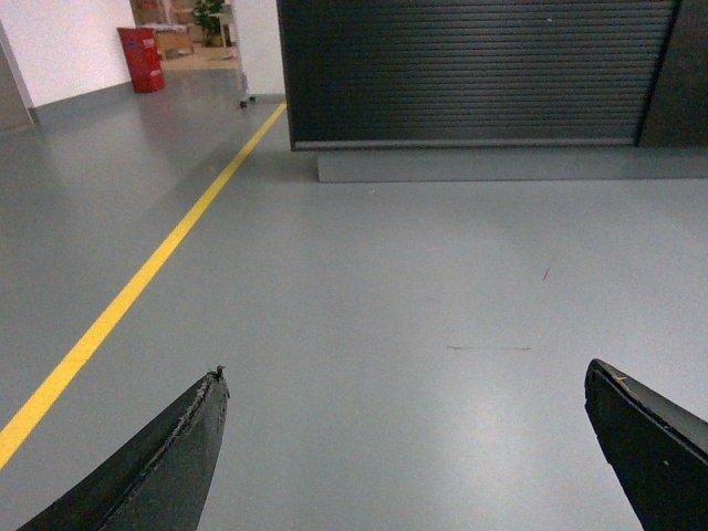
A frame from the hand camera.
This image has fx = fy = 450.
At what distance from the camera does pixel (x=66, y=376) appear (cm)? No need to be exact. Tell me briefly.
Pixel (x=66, y=376) has a depth from the camera of 89 cm.
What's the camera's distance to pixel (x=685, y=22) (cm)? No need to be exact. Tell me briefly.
The camera is separated from pixel (x=685, y=22) by 141 cm.
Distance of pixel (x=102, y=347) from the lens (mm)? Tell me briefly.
Pixel (x=102, y=347) appears at a camera distance of 967 mm.
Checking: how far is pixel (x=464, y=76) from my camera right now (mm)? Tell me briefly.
Pixel (x=464, y=76) sits 1492 mm from the camera.
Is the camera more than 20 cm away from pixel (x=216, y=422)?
Nope
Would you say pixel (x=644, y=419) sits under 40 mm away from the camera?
Nope
